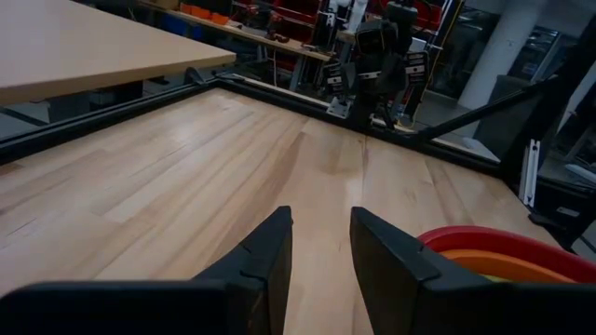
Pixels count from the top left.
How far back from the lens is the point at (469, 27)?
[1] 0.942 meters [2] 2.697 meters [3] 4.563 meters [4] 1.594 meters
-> [3]
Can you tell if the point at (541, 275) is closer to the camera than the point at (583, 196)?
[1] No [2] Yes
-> [2]
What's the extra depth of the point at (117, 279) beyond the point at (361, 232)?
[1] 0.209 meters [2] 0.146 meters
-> [2]
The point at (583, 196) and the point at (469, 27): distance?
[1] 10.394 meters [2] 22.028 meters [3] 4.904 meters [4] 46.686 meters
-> [3]
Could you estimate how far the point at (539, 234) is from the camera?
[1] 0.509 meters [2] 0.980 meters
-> [1]
